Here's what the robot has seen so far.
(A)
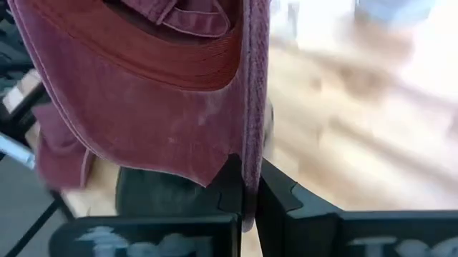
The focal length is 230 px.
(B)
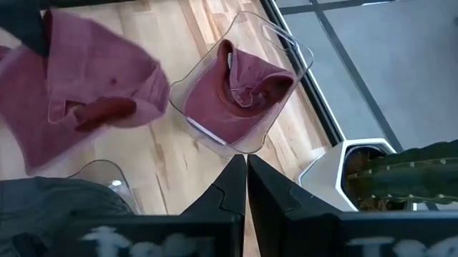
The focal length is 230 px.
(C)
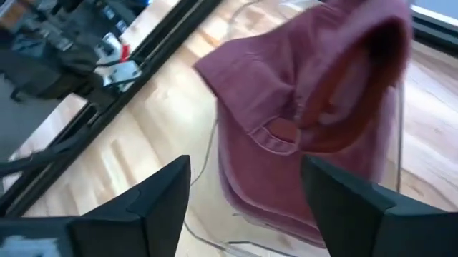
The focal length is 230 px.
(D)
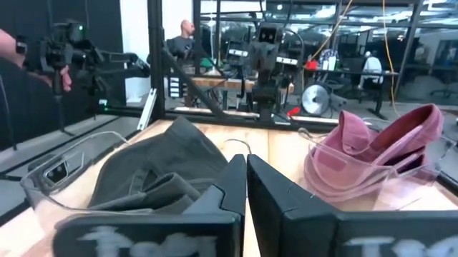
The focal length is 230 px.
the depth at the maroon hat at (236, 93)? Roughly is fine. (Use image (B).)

0.47 meters

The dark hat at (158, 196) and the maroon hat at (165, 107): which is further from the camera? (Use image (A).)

The dark hat

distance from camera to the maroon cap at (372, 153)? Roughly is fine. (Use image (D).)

0.41 meters

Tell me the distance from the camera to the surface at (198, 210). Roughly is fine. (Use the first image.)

0.06 meters

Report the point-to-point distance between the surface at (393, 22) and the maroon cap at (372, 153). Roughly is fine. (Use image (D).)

4.92 meters

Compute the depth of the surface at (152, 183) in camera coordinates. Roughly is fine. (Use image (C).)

0.08 meters

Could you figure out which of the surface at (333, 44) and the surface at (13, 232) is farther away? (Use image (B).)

The surface at (333, 44)

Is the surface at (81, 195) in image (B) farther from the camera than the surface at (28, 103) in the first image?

No

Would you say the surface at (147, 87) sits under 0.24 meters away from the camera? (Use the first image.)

Yes

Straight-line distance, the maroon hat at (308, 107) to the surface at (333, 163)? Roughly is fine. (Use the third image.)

0.05 meters

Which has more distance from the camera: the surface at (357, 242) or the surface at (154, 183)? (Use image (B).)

The surface at (154, 183)

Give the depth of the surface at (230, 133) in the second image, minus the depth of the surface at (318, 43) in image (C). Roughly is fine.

0.20 meters

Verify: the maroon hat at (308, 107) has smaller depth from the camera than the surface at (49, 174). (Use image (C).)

Yes

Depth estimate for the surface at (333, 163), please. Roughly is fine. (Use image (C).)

0.20 meters

